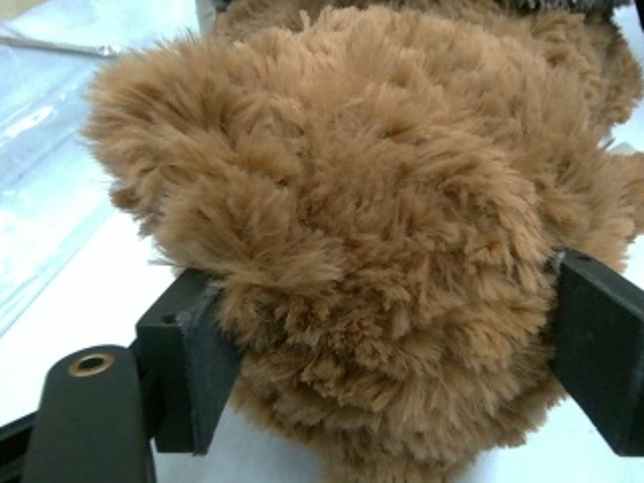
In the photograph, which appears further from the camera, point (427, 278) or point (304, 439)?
point (304, 439)

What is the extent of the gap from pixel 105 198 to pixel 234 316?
0.618 ft

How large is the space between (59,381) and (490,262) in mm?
70

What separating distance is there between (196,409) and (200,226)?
0.031m

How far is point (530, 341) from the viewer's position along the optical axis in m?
0.086

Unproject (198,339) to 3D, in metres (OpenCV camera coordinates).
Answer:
(-0.020, 0.016, 0.073)

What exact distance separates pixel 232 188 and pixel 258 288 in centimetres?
1.9

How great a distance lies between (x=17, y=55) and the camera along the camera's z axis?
33.4cm

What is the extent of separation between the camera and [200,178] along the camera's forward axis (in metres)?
0.080

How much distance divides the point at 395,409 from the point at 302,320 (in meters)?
0.025

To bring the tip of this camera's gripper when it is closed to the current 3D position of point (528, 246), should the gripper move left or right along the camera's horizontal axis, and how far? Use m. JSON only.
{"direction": "right", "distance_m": 0.021}

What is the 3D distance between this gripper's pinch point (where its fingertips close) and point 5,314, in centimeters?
17.5

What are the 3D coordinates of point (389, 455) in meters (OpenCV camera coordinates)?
(0.015, 0.047, 0.095)

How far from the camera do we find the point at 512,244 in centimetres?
7.8

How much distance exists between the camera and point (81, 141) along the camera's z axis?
27.0 cm

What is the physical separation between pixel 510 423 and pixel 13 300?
0.676 ft

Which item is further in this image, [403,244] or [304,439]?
[304,439]

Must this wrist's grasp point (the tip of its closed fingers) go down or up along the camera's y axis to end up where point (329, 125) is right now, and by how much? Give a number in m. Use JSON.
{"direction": "up", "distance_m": 0.029}

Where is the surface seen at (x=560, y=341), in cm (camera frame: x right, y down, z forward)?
(4.9, 2.0, 8.5)

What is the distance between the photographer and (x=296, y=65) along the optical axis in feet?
0.287

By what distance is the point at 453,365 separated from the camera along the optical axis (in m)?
0.083

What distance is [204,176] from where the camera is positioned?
0.080 m

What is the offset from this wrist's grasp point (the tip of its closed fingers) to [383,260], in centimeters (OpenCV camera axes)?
(-0.7, -0.4, -3.5)

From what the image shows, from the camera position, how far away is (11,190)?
0.801ft
